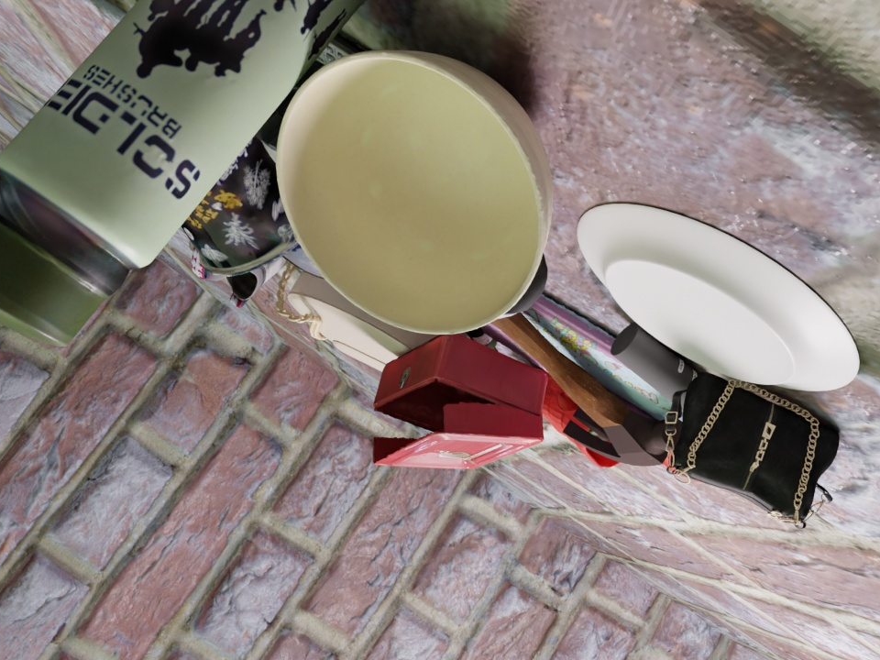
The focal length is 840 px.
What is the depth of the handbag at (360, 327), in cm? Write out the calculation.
Opposite edges: (280, 269), (422, 344)
Actual span parallel to the image plane ~ 18.2 cm
Apparent span = sqrt((422 - 280)**2 + (344 - 269)**2) = 161 px
Depth = focal length * actual span / apparent span = 840 * 18.2 / 161 = 95.0 cm
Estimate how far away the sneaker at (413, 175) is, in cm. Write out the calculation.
Opposite edges: (417, 51), (417, 332)
Actual span parallel to the image plane ~ 19.2 cm
Apparent span = 332 - 51 = 281 px
Depth = focal length * actual span / apparent span = 840 * 19.2 / 281 = 57.4 cm
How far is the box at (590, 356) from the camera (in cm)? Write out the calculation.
Opposite edges: (488, 330), (665, 417)
Actual span parallel to the image plane ~ 17.5 cm
Apparent span = sqrt((665 - 488)**2 + (417 - 330)**2) = 197 px
Depth = focal length * actual span / apparent span = 840 * 17.5 / 197 = 74.6 cm
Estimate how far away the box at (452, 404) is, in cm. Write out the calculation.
Opposite edges: (374, 402), (543, 402)
Actual span parallel to the image plane ~ 17.0 cm
Apparent span = 543 - 374 = 169 px
Depth = focal length * actual span / apparent span = 840 * 17.0 / 169 = 84.5 cm
